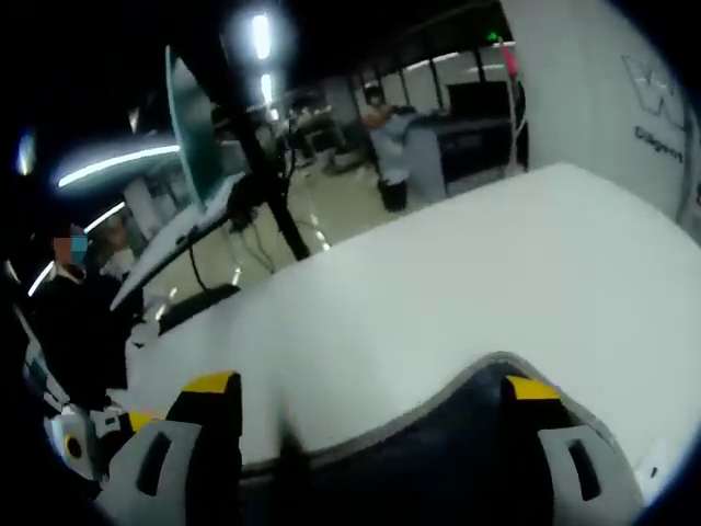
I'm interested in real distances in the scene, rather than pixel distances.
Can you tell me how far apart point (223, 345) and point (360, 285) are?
194mm

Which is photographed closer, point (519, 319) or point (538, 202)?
point (519, 319)

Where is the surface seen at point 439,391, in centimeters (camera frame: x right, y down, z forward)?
(5.5, 8.9, 15.4)

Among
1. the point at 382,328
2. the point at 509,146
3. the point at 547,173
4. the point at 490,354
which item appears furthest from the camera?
the point at 509,146

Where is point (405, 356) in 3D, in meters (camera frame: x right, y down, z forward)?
(0.033, 0.070, 0.187)

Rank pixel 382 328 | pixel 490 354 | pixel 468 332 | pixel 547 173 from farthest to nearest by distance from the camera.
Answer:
pixel 547 173, pixel 382 328, pixel 468 332, pixel 490 354

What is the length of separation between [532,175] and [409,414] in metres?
0.55

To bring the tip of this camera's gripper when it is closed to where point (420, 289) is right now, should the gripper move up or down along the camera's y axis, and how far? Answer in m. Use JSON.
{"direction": "up", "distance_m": 0.039}

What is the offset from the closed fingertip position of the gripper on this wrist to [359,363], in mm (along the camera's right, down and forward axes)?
(-17, 22, 66)

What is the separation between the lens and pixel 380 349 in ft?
0.65

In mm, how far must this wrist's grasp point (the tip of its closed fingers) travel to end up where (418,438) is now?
52

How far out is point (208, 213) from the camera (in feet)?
0.77

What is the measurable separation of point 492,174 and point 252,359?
2.30 m

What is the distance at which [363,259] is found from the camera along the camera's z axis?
30.9cm

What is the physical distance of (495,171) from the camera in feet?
5.89

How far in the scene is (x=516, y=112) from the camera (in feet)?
4.59

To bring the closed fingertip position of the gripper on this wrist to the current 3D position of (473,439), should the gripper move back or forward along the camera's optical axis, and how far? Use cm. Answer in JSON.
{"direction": "back", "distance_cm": 2.9}

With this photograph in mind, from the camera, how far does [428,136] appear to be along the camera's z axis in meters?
1.49

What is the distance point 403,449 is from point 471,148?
2071 mm

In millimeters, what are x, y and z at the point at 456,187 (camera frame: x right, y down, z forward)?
(751, -725, 1755)

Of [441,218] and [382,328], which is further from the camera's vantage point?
[441,218]

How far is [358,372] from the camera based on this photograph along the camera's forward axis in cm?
18.7

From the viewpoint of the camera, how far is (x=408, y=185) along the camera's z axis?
200.0cm

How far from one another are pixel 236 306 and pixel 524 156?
2.55 meters

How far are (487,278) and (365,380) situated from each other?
6.39 inches

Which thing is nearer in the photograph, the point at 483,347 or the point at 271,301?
the point at 483,347

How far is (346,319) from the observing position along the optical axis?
23.6 cm
